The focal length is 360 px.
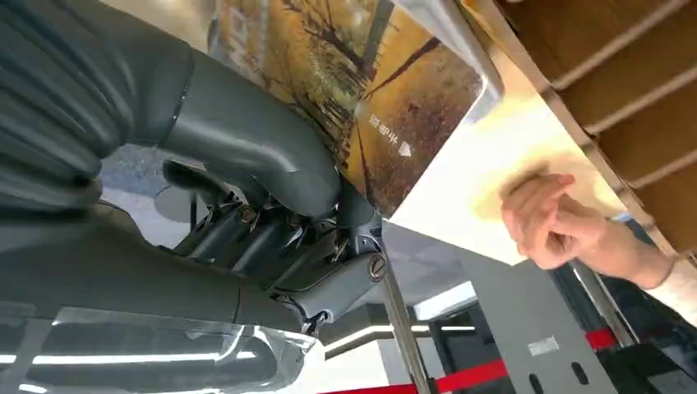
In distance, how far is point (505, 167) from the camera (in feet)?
0.99

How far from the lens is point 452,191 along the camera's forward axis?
31.3 centimetres

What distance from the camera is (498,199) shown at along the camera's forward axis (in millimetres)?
345

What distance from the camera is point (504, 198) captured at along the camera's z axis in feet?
1.13

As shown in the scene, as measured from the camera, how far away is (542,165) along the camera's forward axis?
0.31m

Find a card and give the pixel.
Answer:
(370, 99)
